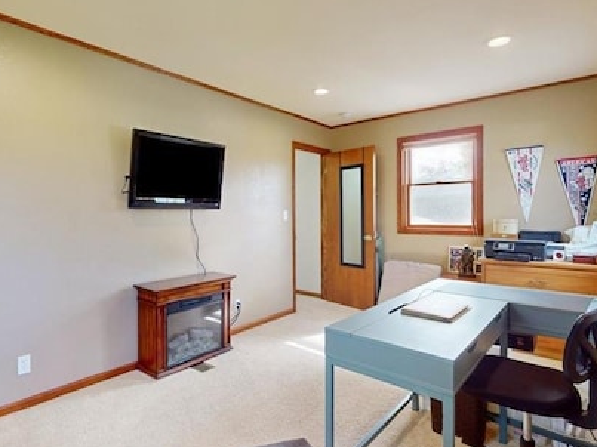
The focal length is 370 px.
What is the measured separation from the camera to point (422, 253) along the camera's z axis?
15.8 feet

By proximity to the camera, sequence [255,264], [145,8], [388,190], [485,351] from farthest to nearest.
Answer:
[388,190] → [255,264] → [145,8] → [485,351]

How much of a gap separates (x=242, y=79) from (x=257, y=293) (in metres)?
2.34

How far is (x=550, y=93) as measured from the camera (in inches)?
158

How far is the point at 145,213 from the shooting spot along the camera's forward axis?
3.06 metres

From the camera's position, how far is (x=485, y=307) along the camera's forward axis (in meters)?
2.12

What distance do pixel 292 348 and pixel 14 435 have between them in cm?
225

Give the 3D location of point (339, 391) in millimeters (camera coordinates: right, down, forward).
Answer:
(278, 1228, 2821)

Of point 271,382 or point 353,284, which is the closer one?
point 271,382

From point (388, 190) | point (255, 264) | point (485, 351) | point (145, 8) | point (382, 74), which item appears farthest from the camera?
point (388, 190)

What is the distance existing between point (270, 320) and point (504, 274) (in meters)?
2.45

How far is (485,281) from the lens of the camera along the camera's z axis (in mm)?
3890

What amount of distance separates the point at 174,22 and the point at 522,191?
3769 millimetres

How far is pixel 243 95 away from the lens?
3.88 m

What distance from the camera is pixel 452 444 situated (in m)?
1.40

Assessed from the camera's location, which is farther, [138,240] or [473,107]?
[473,107]

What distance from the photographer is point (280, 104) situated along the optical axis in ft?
13.9

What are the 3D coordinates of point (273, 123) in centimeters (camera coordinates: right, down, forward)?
(-33, -121, 443)

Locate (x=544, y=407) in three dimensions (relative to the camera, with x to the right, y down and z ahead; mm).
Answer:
(970, 739, 1658)

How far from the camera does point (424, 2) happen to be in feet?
7.45

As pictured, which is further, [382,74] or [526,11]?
[382,74]

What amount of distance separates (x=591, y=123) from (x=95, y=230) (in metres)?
4.55

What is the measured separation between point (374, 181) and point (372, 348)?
360 cm
